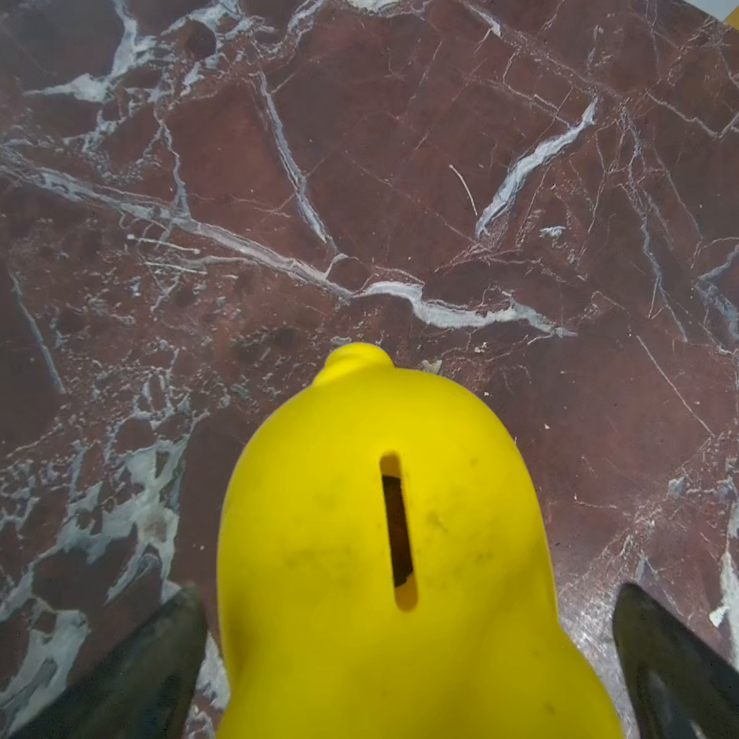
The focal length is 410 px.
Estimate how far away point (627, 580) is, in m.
0.190
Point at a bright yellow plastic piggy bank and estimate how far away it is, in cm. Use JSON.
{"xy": [390, 629], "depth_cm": 8.7}
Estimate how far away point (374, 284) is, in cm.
21.8
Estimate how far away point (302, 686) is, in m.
0.082
